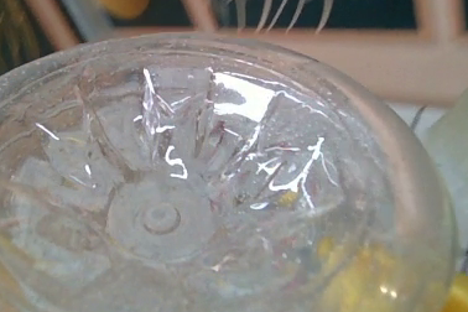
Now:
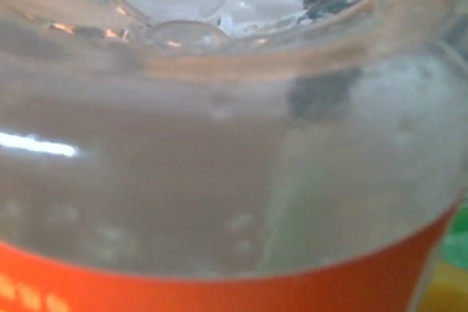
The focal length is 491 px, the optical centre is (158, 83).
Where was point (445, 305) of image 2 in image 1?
on the gripper
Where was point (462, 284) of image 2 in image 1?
on the gripper
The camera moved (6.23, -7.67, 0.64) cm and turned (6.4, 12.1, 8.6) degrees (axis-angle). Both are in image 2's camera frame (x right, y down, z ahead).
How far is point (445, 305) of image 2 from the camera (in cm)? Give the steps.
Match in image 1: it moves with the camera, so can't triangulate
Depth by eye ≈ 6.9 cm
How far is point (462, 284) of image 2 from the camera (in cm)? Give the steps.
Match in image 1: it moves with the camera, so can't triangulate
Depth by eye ≈ 6.9 cm
